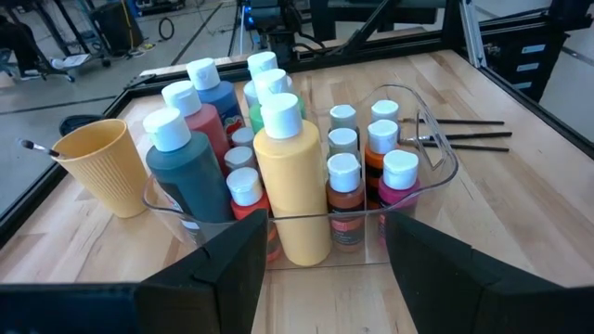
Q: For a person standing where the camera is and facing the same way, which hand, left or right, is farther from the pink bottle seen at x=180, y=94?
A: right
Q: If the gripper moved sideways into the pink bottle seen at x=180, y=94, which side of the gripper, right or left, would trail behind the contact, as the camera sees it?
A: right
